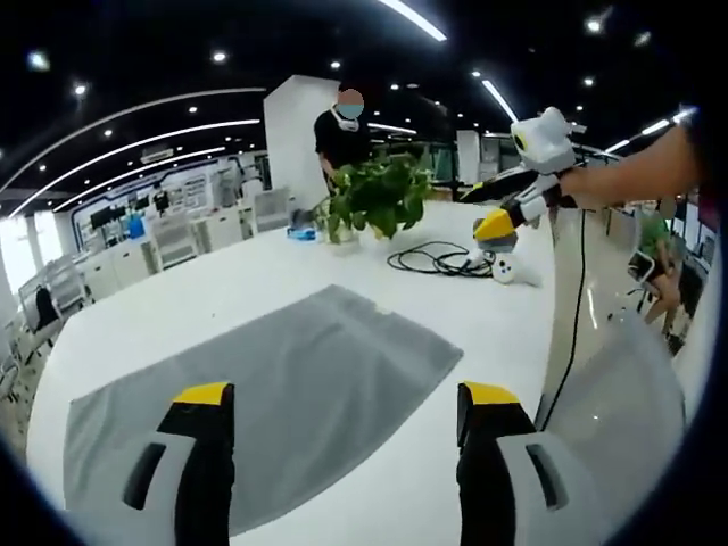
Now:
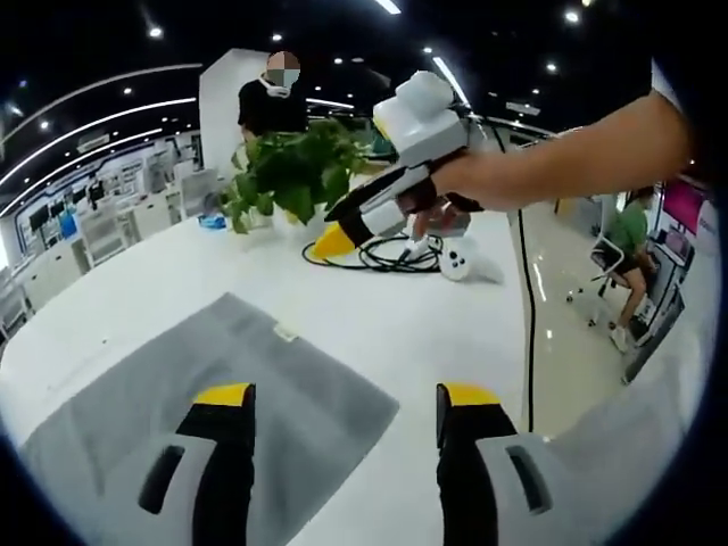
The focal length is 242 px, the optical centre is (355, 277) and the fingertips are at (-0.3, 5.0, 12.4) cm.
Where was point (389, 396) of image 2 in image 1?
[457, 347]
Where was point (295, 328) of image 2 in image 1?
[388, 307]
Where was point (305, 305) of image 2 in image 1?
[395, 294]
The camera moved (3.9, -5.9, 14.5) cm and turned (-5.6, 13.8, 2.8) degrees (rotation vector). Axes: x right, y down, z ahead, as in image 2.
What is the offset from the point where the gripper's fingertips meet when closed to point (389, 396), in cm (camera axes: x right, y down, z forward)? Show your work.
Same point in image 1: (457, 347)
Lens distortion: small
With the camera's turn undone = (457, 347) rotated by (5.6, -13.8, -2.8) degrees = (395, 315)
Disparity in y = 315 − 396 = -81 px
Pixels from centre = 315 − 277 = 38 px
Depth = (focal length × move down − pixels from centre × move ahead) ÷ disparity = (242 × (-5.9) − 38 × 14.5) ÷ (-81) = (-1427.8 − 551) ÷ (-81) = -1978.8 ÷ (-81) = 24.4 cm
Right of the camera ≈ 3.8 cm
Down from the camera ≈ 13.2 cm
From the fingertips = (right, down, depth) − fingertips = (3.8, 13.2, 24.4) − (-0.3, 5.0, 12.4) = (4.1, 8.2, 12.0) cm
Between the fingers? no
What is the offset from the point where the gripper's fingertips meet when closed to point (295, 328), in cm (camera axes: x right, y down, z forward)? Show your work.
Same point in image 1: (388, 307)
Lens distortion: small
With the camera's turn undone = (388, 307) rotated by (5.6, -13.8, -2.8) degrees = (330, 283)
Disparity in y = 283 − 328 = -45 px
Pixels from centre = 283 − 277 = 6 px
Depth = (focal length × move down − pixels from centre × move ahead) ÷ disparity = (242 × (-5.9) − 6 × 14.5) ÷ (-45) = (-1427.8 − 87) ÷ (-45) = -1514.8 ÷ (-45) = 33.7 cm
Right of the camera ≈ -8.8 cm
Down from the camera ≈ 7.3 cm
From the fingertips = (right, down, depth) − fingertips = (-8.8, 7.3, 33.7) − (-0.3, 5.0, 12.4) = (-8.5, 2.3, 21.3) cm
Between the fingers? no
